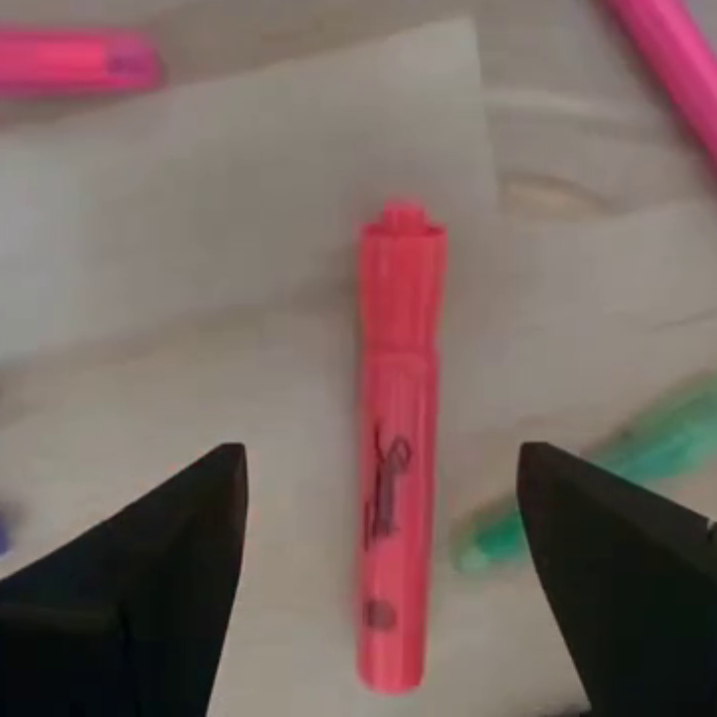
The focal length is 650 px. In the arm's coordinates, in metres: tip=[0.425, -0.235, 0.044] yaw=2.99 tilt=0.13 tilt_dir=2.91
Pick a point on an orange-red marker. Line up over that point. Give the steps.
Orange-red marker: at (397, 449)
Spot straight below the gripper: (355, 394)
Error right in the image ≈ 0.009 m
Error up in the image ≈ -0.011 m
Image right, in the arm's axes = (cos(yaw), sin(yaw)) = (cos(2.99), sin(2.99)) = (-0.989, 0.151)
Image up, in the arm's axes = (-sin(yaw), cos(yaw)) = (-0.151, -0.989)
Move = error right × image right + error up × image up = 0.009 × (-0.989, 0.151) + (-0.011) × (-0.151, -0.989) = (-0.007, 0.012) m
Goal = tip + move = (0.425, -0.235) + (-0.007, 0.012) = (0.418, -0.223) m
Length of the move = √((-0.007)² + 0.012²) = 0.014 m
Lined up to begin with (within 0.02 m)? 0.014 < 0.02, so yes
